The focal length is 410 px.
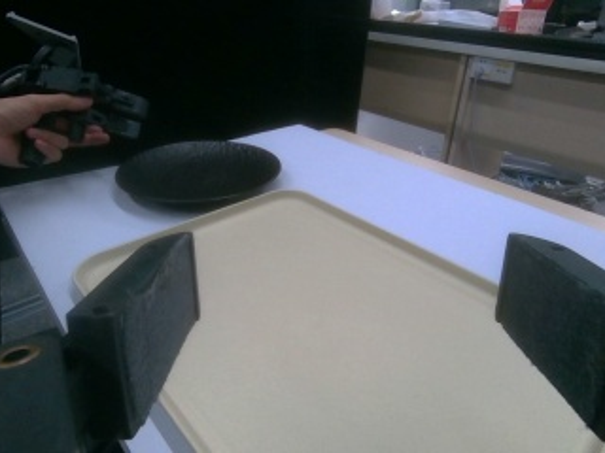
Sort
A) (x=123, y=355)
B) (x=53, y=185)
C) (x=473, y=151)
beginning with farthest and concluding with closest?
(x=473, y=151) > (x=53, y=185) > (x=123, y=355)

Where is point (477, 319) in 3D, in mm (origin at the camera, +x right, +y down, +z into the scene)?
(142, 76, 331)

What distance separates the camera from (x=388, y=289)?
36.1cm

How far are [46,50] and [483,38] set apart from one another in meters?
1.080

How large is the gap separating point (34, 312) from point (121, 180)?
941mm

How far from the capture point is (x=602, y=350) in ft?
0.241

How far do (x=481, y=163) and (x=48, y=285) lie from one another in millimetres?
1283

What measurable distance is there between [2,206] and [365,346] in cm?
44.0

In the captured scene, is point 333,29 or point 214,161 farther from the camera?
point 333,29

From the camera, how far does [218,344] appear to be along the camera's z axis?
30.2 cm

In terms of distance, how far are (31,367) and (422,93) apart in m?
1.441

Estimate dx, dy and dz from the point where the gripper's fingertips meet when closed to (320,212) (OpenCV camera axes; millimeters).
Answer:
(10, -23, 367)

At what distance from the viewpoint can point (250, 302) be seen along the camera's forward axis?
342 millimetres

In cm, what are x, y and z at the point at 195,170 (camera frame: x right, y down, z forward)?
(-14.7, -7.7, 57.0)

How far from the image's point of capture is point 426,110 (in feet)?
4.481

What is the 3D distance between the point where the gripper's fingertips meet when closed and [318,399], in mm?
185

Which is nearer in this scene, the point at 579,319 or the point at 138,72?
the point at 579,319

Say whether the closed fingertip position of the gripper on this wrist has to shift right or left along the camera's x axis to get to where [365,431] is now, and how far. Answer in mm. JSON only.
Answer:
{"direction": "right", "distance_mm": 27}

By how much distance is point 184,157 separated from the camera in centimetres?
59.7

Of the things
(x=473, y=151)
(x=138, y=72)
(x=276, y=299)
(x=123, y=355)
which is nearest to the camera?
(x=123, y=355)

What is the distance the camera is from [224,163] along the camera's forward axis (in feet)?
1.928

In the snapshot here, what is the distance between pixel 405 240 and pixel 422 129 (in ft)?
3.611

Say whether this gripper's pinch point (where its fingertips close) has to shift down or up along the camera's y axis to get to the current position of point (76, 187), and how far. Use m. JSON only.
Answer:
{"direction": "up", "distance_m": 0.055}

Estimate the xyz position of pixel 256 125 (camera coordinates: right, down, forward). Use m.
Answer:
(-0.112, -0.246, 1.003)

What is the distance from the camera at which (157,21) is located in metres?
0.769

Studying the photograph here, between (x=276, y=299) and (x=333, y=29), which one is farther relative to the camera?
(x=333, y=29)

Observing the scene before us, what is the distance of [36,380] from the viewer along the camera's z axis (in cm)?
5.4
